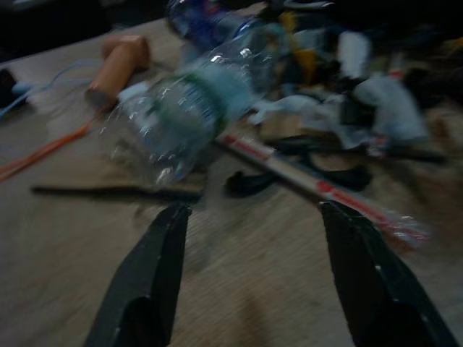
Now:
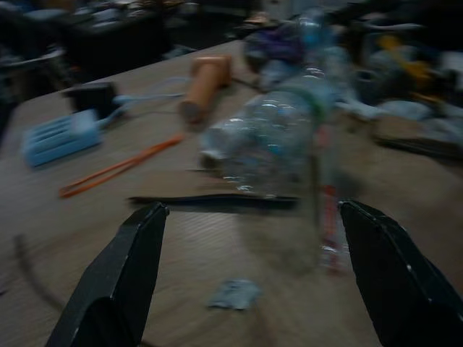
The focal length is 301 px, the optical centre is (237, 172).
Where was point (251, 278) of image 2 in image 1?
hidden
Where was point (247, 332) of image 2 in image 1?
hidden
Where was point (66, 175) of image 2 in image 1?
out of view
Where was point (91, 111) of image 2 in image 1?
out of view
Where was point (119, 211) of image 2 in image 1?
[11, 216]
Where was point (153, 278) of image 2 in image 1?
on the gripper
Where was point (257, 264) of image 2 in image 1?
hidden
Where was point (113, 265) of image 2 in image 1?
on the gripper
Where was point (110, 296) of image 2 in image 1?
on the gripper
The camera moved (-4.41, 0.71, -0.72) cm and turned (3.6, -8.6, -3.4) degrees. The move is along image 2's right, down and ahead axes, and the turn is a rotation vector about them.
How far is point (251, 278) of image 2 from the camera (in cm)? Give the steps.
In image 1: hidden, so can't triangulate
Estimated depth ~ 21.7 cm
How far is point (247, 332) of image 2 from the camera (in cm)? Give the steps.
In image 1: hidden, so can't triangulate
Estimated depth ~ 18.6 cm
